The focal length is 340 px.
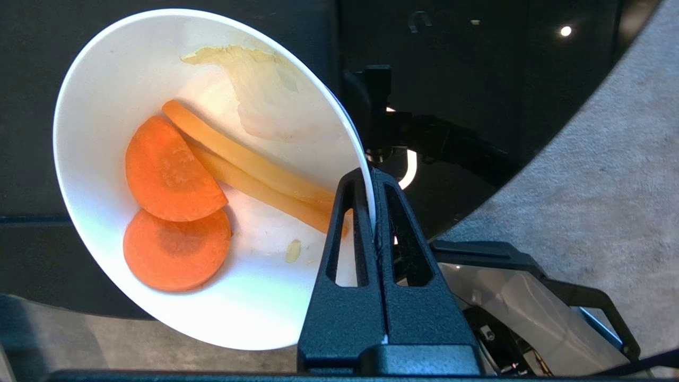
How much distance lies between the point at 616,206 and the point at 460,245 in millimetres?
337

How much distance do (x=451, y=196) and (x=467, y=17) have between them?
0.135 meters

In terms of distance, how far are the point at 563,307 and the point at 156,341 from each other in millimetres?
967

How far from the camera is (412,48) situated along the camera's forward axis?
251mm

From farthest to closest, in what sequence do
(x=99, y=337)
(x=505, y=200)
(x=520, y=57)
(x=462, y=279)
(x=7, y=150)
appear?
1. (x=99, y=337)
2. (x=505, y=200)
3. (x=462, y=279)
4. (x=7, y=150)
5. (x=520, y=57)

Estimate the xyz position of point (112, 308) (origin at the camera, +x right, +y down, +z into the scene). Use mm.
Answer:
(-239, 120, 350)

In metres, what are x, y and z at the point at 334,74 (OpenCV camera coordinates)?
(-0.006, -0.090, 0.257)

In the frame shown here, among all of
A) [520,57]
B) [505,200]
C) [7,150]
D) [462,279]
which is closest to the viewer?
[520,57]

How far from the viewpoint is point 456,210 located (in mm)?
285

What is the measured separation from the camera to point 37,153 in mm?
304

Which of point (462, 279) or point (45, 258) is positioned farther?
point (462, 279)

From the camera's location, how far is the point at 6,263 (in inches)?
13.66

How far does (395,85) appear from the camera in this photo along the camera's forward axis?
26.0 cm

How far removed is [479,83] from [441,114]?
0.115 feet

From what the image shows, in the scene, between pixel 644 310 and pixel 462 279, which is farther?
pixel 644 310

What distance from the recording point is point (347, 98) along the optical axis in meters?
0.265

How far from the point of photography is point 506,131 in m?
0.262

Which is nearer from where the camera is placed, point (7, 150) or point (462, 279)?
point (7, 150)

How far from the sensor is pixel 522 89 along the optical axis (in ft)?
0.827

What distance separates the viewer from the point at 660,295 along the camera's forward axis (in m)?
0.769

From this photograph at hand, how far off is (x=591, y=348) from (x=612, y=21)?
456mm

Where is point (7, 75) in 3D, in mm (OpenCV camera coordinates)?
(-283, -100, 284)

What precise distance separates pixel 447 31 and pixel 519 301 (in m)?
0.428
